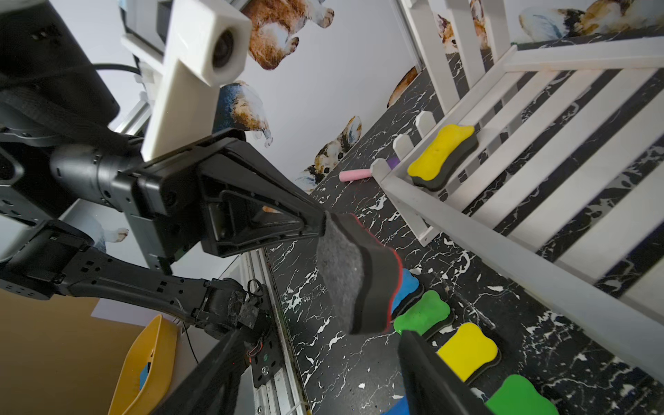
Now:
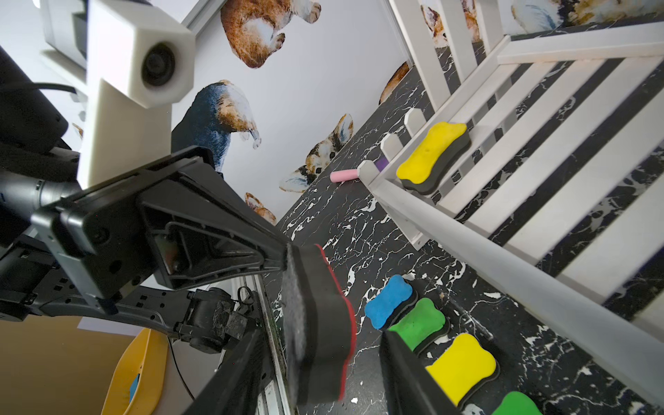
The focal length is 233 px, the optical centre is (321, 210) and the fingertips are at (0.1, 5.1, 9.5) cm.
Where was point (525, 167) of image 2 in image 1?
[527, 167]
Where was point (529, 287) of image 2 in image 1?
[532, 272]
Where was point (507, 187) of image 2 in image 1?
[510, 185]
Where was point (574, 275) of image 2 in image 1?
[569, 260]
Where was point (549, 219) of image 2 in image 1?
[547, 214]
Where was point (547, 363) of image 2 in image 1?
[546, 351]
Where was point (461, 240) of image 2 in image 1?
[469, 230]
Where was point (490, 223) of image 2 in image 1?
[494, 218]
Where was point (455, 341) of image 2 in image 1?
[459, 330]
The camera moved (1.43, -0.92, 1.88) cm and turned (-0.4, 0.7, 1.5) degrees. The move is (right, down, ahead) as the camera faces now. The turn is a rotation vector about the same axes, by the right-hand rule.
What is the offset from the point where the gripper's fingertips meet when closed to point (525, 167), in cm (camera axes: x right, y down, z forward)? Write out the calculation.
Match in image 1: (527, 167)
Lens distortion: small
With the camera's turn undone = (527, 167) rotated by (0.4, -0.7, -1.5) degrees = (521, 160)
Disparity in y = 160 - 167 = -7 px, too small to triangulate
Estimated depth ≈ 18.0 cm
Right of the camera ≈ 15.9 cm
Down from the camera ≈ -3.1 cm
Offset = (right, down, depth) - fingertips = (15.9, -3.1, 18.0) - (0.1, 5.1, 9.5) = (15.8, -8.2, 8.5) cm
Between the fingers? no
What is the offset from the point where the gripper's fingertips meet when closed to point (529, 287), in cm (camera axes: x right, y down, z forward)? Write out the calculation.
Match in image 1: (532, 272)
Lens distortion: small
With the camera's turn undone = (532, 272) rotated by (0.4, -0.7, -1.5) degrees = (528, 264)
Disparity in y = 264 - 287 = -23 px
Pixels from centre = 264 - 210 = 54 px
Depth = (focal length · move down - pixels from centre · move ahead) / disparity = (233 · (-0.92) - 54 · 1.88) / (-23) = (-214.36 - 101.52) / (-23) = -315.88 / (-23) = 13.7 cm
Right of the camera ≈ 12.3 cm
Down from the camera ≈ 4.3 cm
Offset = (right, down, depth) - fingertips = (12.3, 4.3, 13.7) - (0.1, 5.1, 9.5) = (12.2, -0.8, 4.2) cm
Between the fingers? no
